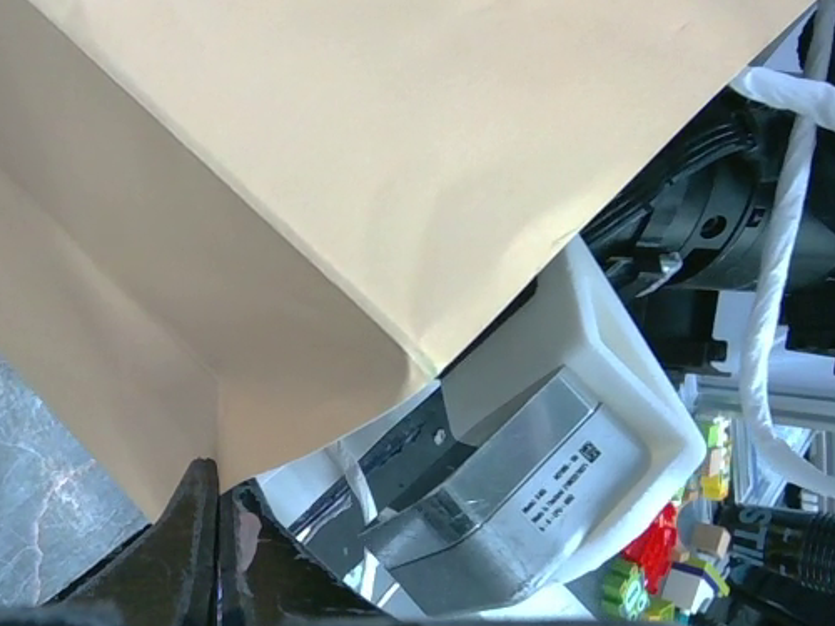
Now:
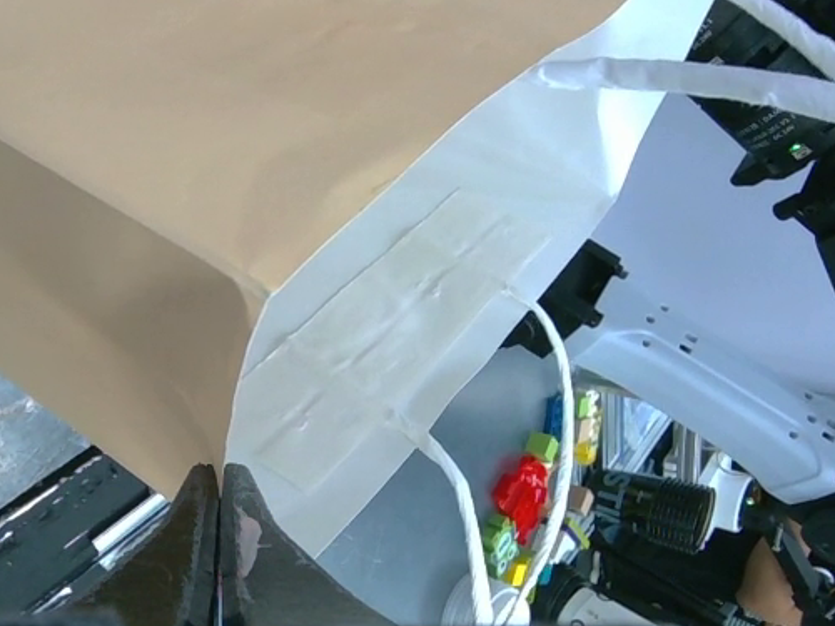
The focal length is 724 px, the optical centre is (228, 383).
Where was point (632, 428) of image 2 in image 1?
[765, 456]
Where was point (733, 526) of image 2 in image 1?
out of view
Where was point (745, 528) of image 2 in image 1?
out of view
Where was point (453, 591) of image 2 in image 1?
out of view
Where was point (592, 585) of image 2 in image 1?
out of view
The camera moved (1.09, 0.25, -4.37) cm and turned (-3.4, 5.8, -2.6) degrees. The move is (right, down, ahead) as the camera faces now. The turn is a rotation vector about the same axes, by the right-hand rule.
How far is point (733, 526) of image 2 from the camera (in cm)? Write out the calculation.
Match in image 1: out of view, so can't triangulate
Depth ≈ 129.5 cm
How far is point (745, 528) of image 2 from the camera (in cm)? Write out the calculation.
Match in image 1: out of view, so can't triangulate
Depth ≈ 129.7 cm
